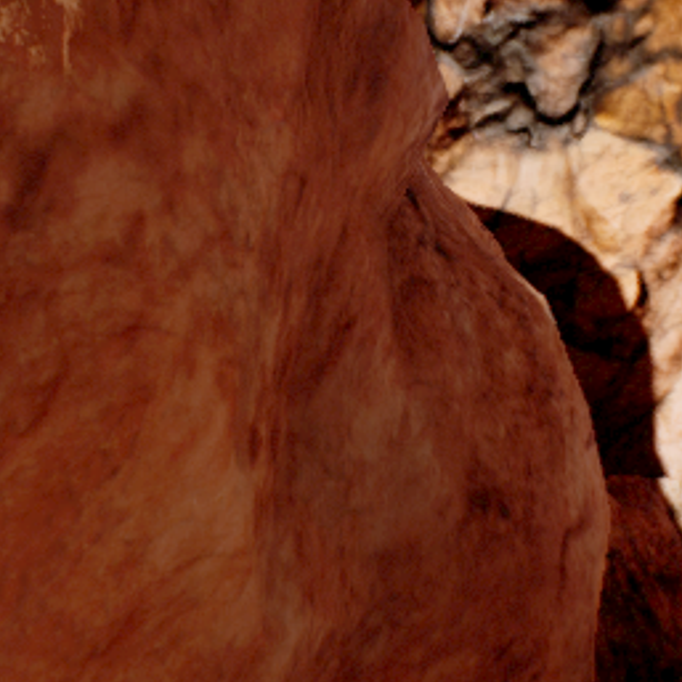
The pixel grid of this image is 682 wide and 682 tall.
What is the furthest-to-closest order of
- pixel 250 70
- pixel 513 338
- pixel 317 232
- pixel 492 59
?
pixel 492 59 > pixel 513 338 > pixel 317 232 > pixel 250 70

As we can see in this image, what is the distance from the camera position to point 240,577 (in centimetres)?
287

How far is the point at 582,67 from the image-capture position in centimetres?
2039

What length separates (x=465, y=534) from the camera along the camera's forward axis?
4.67 metres

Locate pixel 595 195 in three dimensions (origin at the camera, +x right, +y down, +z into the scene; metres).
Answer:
(6.11, -3.55, 20.10)

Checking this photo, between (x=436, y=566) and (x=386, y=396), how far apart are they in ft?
3.13

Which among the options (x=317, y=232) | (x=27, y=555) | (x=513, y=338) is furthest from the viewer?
(x=513, y=338)

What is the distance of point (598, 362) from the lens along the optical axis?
18.7 m

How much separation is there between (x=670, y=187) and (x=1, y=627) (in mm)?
19870

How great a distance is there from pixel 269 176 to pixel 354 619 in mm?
2265

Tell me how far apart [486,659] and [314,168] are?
3111mm

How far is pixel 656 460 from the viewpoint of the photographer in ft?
60.8

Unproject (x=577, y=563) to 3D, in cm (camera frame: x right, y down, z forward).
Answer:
(160, 149, 588)

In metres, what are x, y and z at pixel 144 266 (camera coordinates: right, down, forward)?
(-0.48, -0.19, 2.06)

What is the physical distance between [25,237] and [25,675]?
1.16 meters

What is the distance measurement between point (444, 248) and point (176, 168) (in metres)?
4.00

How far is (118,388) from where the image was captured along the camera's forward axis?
6.79 ft

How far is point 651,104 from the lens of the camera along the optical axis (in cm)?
1952

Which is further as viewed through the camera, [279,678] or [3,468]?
[279,678]

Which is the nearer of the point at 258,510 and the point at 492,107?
the point at 258,510

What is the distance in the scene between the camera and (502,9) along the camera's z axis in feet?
67.1

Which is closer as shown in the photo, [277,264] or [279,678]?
[277,264]

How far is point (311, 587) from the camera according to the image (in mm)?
3600
